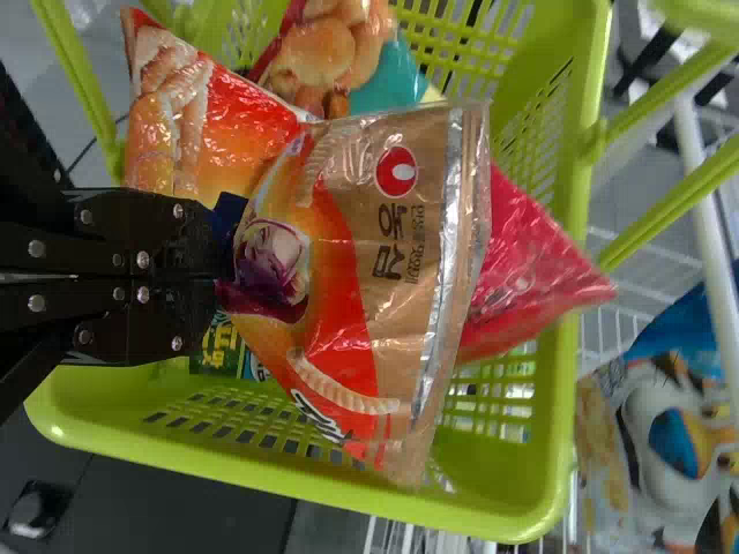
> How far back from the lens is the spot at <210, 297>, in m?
0.166m from the camera.
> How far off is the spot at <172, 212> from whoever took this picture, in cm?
I'd estimate 14.4cm.
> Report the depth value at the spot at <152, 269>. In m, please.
About 0.135m from the camera.
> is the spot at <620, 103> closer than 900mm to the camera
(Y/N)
N
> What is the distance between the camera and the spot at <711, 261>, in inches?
About 9.8in.
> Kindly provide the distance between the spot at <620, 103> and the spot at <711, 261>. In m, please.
It comes to 1.983m.
